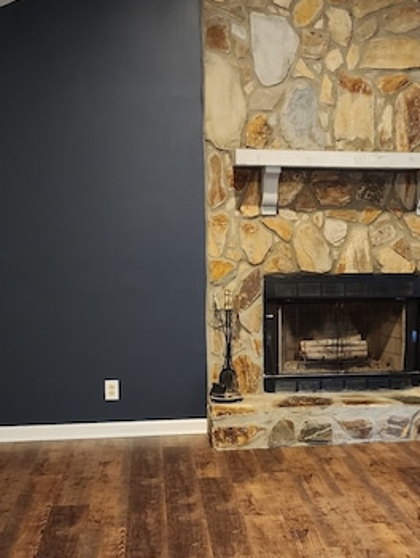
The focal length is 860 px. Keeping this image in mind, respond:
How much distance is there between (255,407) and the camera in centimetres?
486

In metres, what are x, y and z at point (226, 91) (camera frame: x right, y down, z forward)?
(0.11, -1.07, 5.10)

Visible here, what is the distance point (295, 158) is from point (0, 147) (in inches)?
64.6

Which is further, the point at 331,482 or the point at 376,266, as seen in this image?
the point at 376,266

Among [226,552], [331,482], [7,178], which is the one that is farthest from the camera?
[7,178]

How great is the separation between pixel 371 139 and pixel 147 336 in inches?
70.1

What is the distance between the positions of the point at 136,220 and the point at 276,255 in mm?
842

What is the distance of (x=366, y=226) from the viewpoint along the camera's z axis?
519 centimetres

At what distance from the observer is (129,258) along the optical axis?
5.10 m

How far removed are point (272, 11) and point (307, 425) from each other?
2402 mm

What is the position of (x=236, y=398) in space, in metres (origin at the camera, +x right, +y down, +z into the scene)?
(0.16, 0.71, 5.01)

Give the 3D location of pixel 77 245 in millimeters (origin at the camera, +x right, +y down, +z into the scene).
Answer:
(-749, -180, 5064)

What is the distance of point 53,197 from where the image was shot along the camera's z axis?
5.05 metres

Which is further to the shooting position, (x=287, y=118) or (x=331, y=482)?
(x=287, y=118)

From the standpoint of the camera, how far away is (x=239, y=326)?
5.15 metres

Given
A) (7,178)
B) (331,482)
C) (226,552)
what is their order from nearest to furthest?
(226,552) → (331,482) → (7,178)

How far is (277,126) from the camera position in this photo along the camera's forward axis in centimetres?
513

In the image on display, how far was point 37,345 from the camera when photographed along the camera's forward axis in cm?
507

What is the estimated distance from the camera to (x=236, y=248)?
5.13m

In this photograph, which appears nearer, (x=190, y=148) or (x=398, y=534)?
(x=398, y=534)

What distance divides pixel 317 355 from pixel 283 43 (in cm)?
186

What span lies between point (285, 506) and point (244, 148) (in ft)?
7.20

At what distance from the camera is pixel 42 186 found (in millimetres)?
5051
